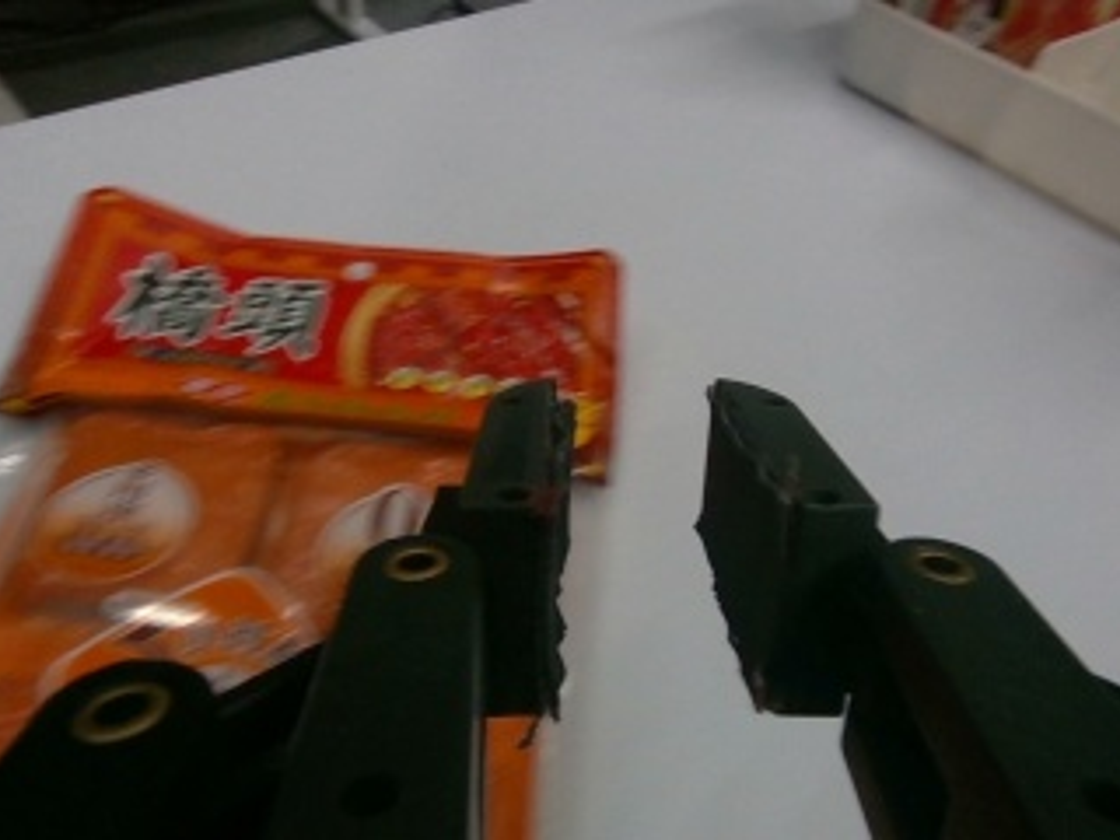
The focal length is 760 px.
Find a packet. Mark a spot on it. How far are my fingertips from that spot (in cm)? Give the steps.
Where the fingertips would meet: at (628, 471), depth: about 11.4 cm
Packet: at (201, 320), depth: about 25.1 cm
Ahead = object depth - fingertip depth = 25.1 - 11.4 = 13.7 cm
Right of the fingertips: about -13.0 cm
Down from the fingertips: about -4.1 cm
Total distance = sqrt(ahead^2 + right^2 + down^2) = sqrt(13.7^2 + (-13.0)^2 + (-4.1)^2) = 19.3 cm
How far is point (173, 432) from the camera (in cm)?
21.3
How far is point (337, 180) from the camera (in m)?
0.328
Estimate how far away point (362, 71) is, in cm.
39.1
